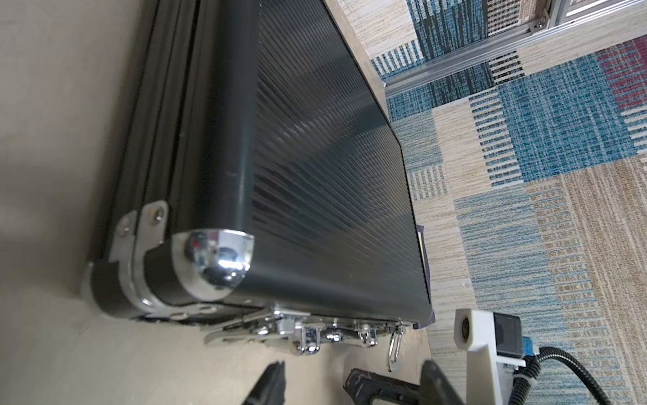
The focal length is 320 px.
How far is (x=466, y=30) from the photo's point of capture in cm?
63.7

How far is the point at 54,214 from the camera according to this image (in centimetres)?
11.7

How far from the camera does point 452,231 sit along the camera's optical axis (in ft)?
2.181

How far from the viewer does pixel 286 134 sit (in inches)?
5.37

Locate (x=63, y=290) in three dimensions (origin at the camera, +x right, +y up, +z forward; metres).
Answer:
(-0.085, -0.027, 0.115)

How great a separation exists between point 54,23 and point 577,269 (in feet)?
2.392

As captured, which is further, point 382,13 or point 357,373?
point 382,13

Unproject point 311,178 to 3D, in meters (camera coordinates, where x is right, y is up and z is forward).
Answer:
(-0.005, 0.011, 0.147)

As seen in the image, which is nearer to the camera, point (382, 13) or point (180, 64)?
point (180, 64)

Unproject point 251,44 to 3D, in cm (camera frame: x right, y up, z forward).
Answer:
(-2.8, 5.9, 12.8)

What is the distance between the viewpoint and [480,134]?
0.670 meters

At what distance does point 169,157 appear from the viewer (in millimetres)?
108

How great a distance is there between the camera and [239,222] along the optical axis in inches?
3.82

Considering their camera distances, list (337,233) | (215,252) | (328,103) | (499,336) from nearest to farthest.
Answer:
(215,252) → (337,233) → (328,103) → (499,336)

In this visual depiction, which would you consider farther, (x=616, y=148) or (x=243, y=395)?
(x=616, y=148)

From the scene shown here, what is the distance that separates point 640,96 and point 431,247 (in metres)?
0.479

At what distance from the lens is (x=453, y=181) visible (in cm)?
68.2

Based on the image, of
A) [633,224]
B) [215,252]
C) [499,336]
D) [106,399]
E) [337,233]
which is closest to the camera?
[215,252]

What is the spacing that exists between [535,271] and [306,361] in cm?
54.9

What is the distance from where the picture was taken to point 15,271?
0.346ft

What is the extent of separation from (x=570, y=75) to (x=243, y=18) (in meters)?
0.740

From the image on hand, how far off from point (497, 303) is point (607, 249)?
0.213 meters

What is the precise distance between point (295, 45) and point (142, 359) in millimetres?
150
